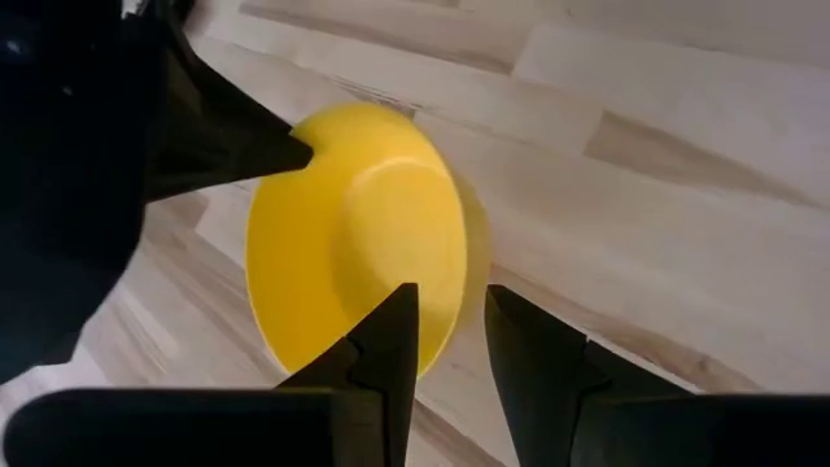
1. Work out how far the yellow bowl at (357, 253) is from the camera's viewpoint. Use centimeters.
21.2 centimetres
2. The yellow bowl at (357, 253) - right of the hand or not?
No
